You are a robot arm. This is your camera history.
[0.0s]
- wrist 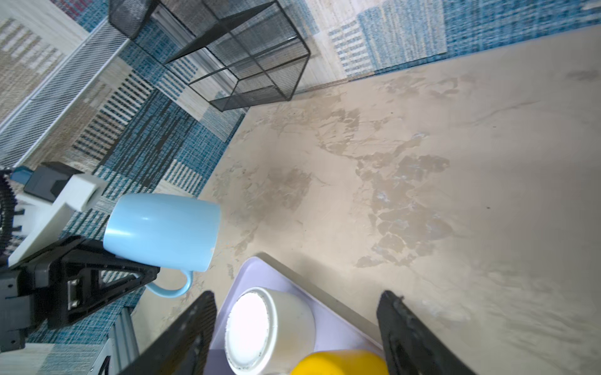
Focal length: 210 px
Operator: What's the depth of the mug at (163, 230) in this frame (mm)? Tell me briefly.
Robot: I'd estimate 227 millimeters.
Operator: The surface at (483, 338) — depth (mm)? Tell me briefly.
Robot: Approximately 186 millimeters.
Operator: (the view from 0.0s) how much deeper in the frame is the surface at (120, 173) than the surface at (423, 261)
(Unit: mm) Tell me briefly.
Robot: 353 millimeters.
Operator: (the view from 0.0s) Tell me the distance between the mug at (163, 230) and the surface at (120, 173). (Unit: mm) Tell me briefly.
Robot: They're about 511 millimeters apart.
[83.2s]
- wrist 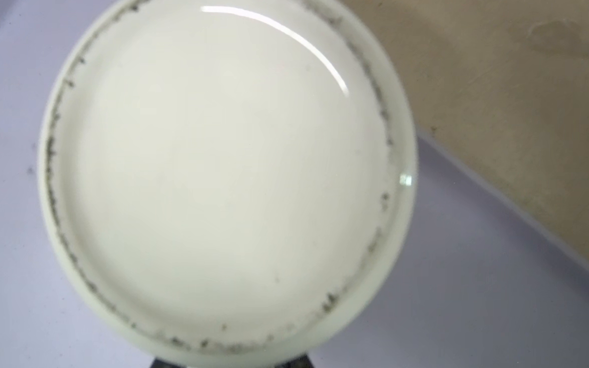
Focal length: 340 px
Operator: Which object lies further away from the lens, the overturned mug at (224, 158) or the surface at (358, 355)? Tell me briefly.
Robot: Looks like the surface at (358, 355).
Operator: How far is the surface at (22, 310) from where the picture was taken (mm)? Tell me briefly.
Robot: 138 millimeters or so.
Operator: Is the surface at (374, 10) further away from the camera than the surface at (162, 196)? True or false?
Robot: true
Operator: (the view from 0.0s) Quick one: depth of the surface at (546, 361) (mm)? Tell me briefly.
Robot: About 162 millimeters.
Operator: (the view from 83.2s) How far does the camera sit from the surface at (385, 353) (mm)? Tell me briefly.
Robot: It's about 151 millimeters away.
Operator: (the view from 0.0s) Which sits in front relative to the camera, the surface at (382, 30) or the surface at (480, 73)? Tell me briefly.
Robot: The surface at (480, 73).
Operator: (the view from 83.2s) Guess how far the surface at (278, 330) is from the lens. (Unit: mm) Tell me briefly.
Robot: 67 millimeters.
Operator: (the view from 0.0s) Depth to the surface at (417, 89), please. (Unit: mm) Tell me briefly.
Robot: About 353 millimeters.
